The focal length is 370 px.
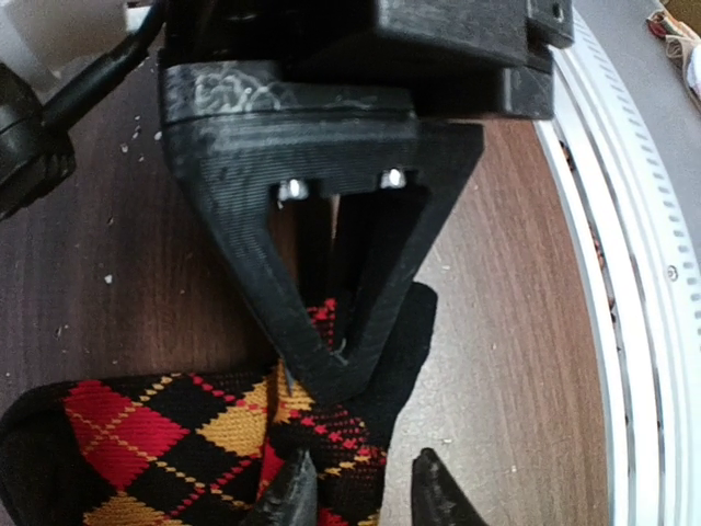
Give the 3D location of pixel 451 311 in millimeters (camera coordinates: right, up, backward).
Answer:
(34, -14, -135)

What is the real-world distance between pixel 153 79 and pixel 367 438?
171 mm

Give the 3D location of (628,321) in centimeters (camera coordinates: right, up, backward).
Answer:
(13.8, -2.4, -15.5)

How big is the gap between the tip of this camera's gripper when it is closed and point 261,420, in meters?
0.034

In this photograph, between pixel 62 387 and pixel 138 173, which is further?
pixel 138 173

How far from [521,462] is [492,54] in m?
0.140

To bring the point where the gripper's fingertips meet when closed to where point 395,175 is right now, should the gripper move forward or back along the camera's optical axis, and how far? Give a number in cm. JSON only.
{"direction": "back", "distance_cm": 2.9}

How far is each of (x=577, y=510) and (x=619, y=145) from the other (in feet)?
0.714

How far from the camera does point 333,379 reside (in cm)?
9.2

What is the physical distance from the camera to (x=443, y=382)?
4.98 inches

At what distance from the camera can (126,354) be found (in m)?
0.105

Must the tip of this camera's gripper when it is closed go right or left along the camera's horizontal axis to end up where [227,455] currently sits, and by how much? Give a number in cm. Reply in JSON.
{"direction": "left", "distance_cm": 4.2}

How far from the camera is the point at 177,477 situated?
93 millimetres

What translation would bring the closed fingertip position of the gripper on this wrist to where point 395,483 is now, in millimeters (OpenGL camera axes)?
(11, -19, -20)

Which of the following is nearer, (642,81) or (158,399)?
(158,399)

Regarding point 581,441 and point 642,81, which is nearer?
point 581,441

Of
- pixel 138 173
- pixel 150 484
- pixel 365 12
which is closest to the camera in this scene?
pixel 365 12

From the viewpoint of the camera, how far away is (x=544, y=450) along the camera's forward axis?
0.417 ft

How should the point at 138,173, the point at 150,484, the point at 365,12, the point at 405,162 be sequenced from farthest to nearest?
the point at 138,173
the point at 150,484
the point at 405,162
the point at 365,12

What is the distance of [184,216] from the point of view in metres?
0.123

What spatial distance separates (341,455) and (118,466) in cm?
7.2

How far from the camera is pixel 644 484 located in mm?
132

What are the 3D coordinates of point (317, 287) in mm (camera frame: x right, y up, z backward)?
(-14, -5, -123)

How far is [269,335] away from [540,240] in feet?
0.434

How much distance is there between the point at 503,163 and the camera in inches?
6.41

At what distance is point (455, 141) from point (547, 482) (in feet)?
0.455

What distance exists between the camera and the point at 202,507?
93mm
